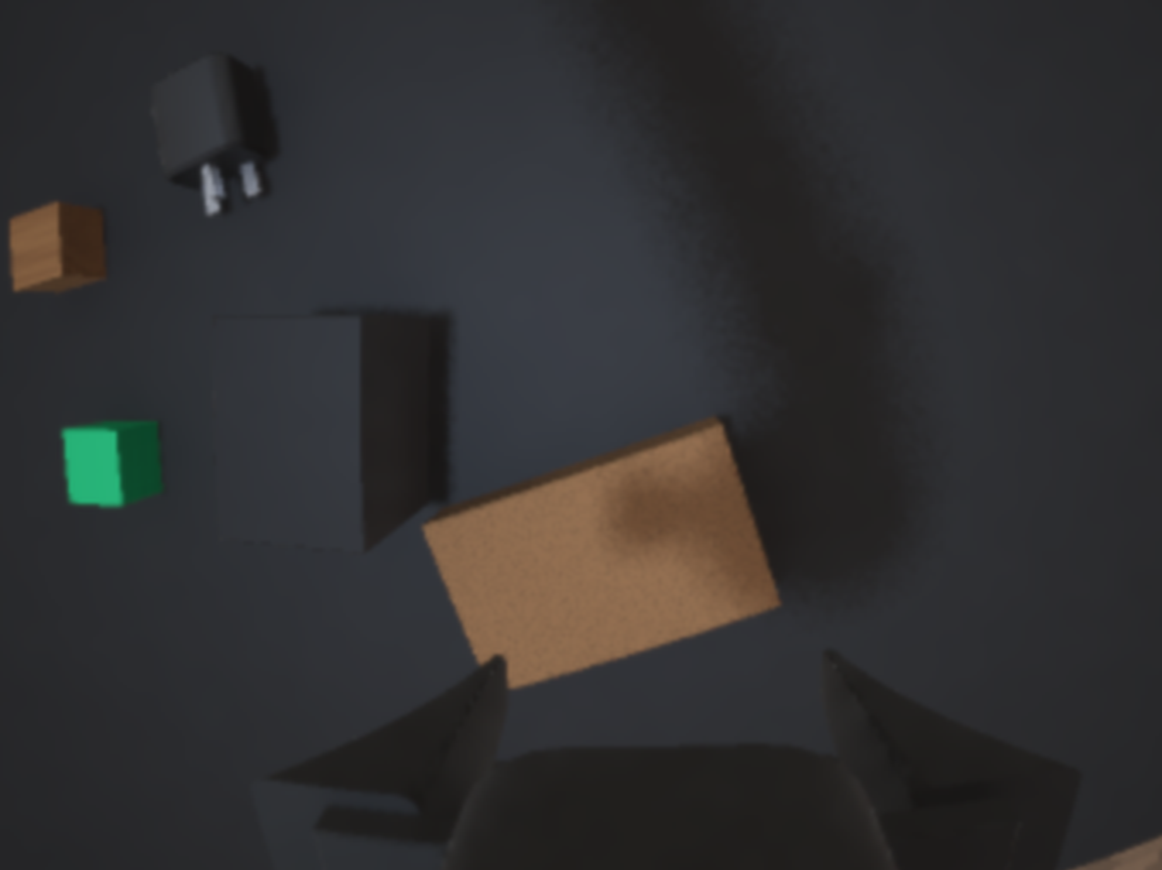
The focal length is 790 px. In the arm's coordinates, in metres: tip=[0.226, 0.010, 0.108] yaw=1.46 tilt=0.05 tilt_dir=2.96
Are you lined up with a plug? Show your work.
Plug: at (210, 125)
Where the gripper would land: (660, 500)
Gap right in the picture ≈ -0.187 m
Gap up in the picture ≈ 0.159 m
Picture right, in the arm's axes = (cos(yaw), sin(yaw)) = (cos(1.46), sin(1.46)) = (0.111, 0.994)
Picture up, in the arm's axes = (-sin(yaw), cos(yaw)) = (-0.994, 0.111)
Move = gap right × picture right + gap up × picture up = -0.187 × (0.111, 0.994) + 0.159 × (-0.994, 0.111) = (-0.179, -0.168) m
Goal = tip + move = (0.226, 0.010) + (-0.179, -0.168) = (0.047, -0.158) m
Distance to move = √((-0.179)² + (-0.168)²) = 0.245 m
Lined up (within 0.02 m)? 0.245 ≥ 0.02, so no
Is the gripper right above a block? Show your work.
Block: at (114, 464)
Where the gripper would land: (660, 500)
Gap right in the picture ≈ -0.248 m
Gap up in the picture ≈ 0.014 m
Picture right, in the arm's axes = (cos(yaw), sin(yaw)) = (cos(1.46), sin(1.46)) = (0.111, 0.994)
Picture up, in the arm's axes = (-sin(yaw), cos(yaw)) = (-0.994, 0.111)
Move = gap right × picture right + gap up × picture up = -0.248 × (0.111, 0.994) + 0.014 × (-0.994, 0.111) = (-0.041, -0.245) m
Goal = tip + move = (0.226, 0.010) + (-0.041, -0.245) = (0.185, -0.235) m
Distance to move = √((-0.041)² + (-0.245)²) = 0.248 m
Lined up (within 0.02 m)? 0.248 ≥ 0.02, so no
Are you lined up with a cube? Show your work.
Cube: at (56, 248)
Where the gripper would land: (660, 500)
Gap right in the picture ≈ -0.280 m
Gap up in the picture ≈ 0.116 m
Picture right, in the arm's axes = (cos(yaw), sin(yaw)) = (cos(1.46), sin(1.46)) = (0.111, 0.994)
Picture up, in the arm's axes = (-sin(yaw), cos(yaw)) = (-0.994, 0.111)
Move = gap right × picture right + gap up × picture up = -0.280 × (0.111, 0.994) + 0.116 × (-0.994, 0.111) = (-0.146, -0.265) m
Goal = tip + move = (0.226, 0.010) + (-0.146, -0.265) = (0.080, -0.255) m
Distance to move = √((-0.146)² + (-0.265)²) = 0.303 m
Lined up (within 0.02 m)? 0.303 ≥ 0.02, so no
